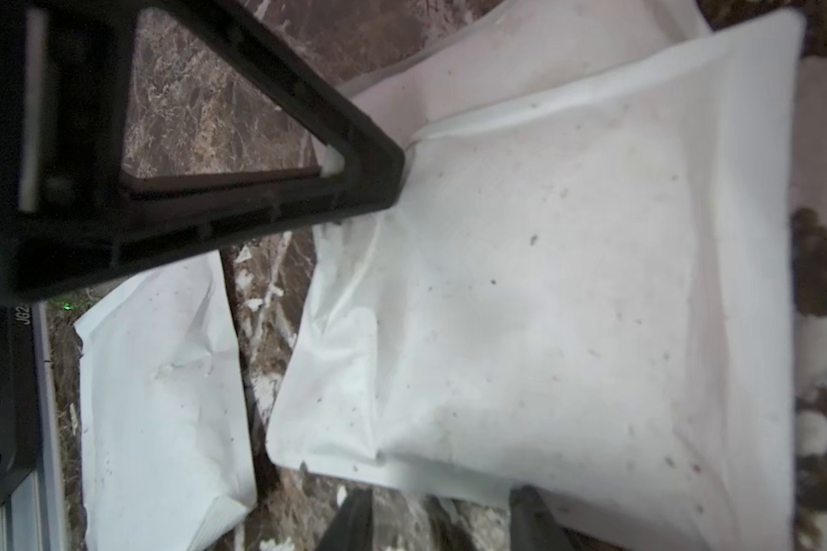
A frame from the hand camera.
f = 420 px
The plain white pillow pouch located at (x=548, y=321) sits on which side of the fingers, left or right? right
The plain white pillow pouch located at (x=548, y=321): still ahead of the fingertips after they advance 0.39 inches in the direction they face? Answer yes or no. yes
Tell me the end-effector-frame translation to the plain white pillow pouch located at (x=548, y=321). right by 1.0 inches, up by 1.3 inches, forward by 0.9 inches
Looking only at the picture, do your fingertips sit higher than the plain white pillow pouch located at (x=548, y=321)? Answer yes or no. no
